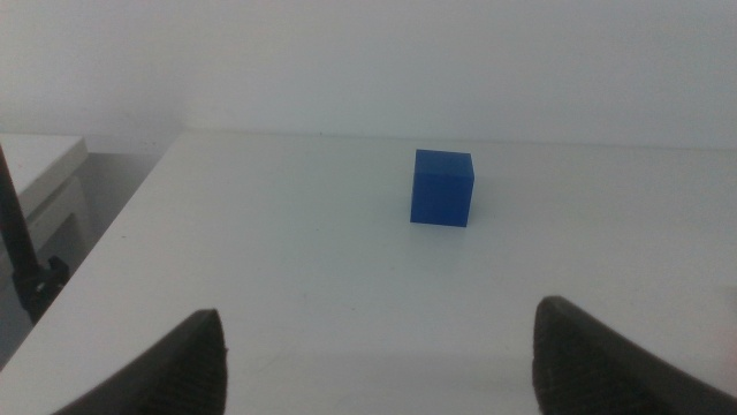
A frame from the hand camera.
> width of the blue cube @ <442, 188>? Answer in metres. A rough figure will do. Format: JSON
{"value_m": 0.05}
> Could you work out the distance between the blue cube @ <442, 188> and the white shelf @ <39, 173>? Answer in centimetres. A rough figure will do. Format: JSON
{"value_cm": 41}
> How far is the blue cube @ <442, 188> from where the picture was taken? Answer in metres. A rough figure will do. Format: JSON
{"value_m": 0.44}
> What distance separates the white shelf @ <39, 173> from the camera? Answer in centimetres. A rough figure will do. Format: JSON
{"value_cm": 54}
